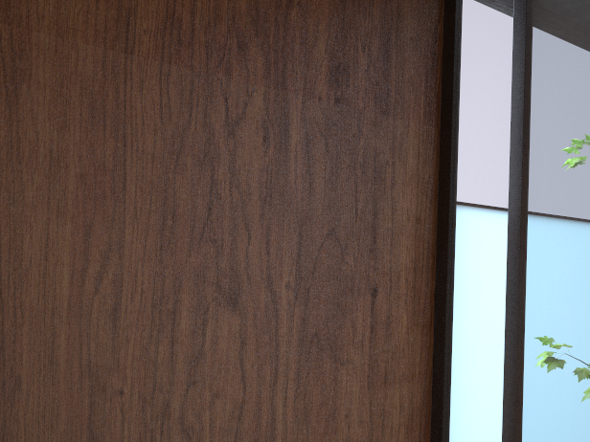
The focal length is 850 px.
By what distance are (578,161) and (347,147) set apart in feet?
2.10

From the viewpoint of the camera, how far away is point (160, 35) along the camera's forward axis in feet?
6.30

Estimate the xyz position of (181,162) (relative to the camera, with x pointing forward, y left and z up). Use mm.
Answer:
(1957, 258, 134)

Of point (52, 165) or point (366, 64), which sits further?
point (366, 64)

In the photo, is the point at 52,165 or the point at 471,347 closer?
the point at 52,165

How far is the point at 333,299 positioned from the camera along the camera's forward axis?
230 centimetres

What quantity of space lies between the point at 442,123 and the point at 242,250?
889mm

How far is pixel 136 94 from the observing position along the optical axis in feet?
6.16

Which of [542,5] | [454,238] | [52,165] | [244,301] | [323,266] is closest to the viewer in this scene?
[52,165]

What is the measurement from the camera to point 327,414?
2.28 m

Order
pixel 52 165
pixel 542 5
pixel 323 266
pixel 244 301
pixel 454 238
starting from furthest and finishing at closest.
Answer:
pixel 454 238, pixel 542 5, pixel 323 266, pixel 244 301, pixel 52 165

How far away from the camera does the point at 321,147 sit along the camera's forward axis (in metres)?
2.27

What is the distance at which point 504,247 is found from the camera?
246 cm

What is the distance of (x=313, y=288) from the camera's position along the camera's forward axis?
2.25 m

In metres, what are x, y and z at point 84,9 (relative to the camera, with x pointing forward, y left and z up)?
(1.79, 0.43, 0.44)

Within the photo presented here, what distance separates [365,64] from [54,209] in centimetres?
104

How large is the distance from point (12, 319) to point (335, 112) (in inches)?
40.7

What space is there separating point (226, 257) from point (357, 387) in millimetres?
599

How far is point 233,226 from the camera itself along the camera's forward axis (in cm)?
206

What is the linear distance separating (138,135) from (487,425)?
52.6 inches

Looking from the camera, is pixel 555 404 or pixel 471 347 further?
pixel 471 347

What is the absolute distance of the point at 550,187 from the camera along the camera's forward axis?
2.37m

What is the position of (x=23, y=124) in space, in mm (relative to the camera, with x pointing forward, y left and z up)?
(1697, 530, 188)
